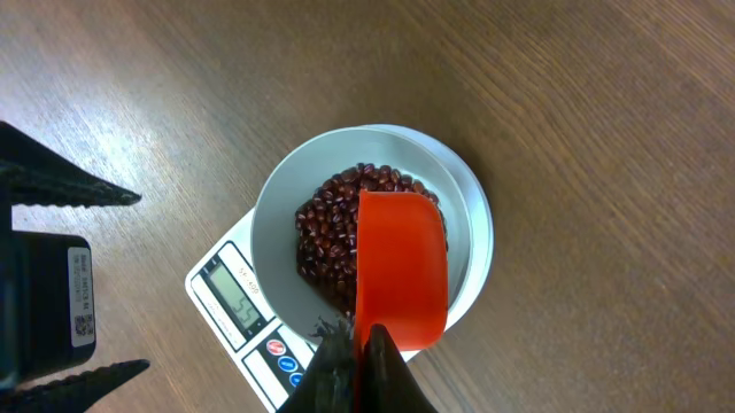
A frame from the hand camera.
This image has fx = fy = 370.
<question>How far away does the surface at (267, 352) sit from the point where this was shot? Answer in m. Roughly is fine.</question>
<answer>Around 0.27 m.</answer>
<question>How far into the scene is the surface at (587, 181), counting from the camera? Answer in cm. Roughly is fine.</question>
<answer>25 cm.</answer>
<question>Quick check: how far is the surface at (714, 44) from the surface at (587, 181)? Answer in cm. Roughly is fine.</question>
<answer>12 cm</answer>
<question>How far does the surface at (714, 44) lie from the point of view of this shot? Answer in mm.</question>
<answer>242 mm.</answer>
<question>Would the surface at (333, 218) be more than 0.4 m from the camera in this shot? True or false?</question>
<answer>False</answer>
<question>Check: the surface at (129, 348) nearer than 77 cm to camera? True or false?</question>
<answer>True</answer>
